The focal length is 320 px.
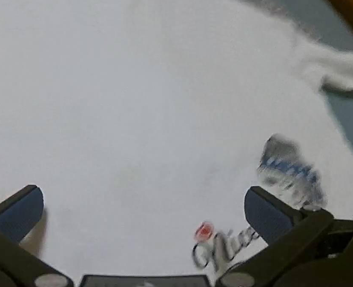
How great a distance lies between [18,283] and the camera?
0.060 meters

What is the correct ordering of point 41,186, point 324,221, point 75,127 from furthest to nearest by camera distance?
point 75,127 > point 41,186 > point 324,221

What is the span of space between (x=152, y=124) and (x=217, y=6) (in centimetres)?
21.8

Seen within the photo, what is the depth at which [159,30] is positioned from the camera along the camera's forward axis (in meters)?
0.283

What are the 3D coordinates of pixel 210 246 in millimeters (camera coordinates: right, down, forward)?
(22, 65, 193)

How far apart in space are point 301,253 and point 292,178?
0.641 feet

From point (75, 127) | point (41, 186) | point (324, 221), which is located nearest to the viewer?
point (324, 221)

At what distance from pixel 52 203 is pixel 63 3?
0.180 m

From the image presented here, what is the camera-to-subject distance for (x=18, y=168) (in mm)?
161

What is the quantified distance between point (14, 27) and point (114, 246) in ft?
0.576

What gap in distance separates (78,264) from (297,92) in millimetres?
285

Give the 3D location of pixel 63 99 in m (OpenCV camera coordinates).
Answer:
(-0.074, -0.028, 0.198)

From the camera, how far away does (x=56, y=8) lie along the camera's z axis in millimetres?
238

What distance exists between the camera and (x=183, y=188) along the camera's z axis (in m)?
0.207

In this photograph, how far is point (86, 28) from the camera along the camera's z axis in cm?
24.1

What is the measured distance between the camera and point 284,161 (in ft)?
0.879

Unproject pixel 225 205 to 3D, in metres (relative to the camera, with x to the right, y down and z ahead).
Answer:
(0.034, 0.043, 0.215)

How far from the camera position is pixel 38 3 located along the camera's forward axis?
231mm

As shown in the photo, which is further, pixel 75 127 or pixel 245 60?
pixel 245 60

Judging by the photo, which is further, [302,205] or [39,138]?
[302,205]

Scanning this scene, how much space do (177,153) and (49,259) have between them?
0.112 metres

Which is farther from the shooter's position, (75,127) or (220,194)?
(220,194)

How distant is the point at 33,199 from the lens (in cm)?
12.3
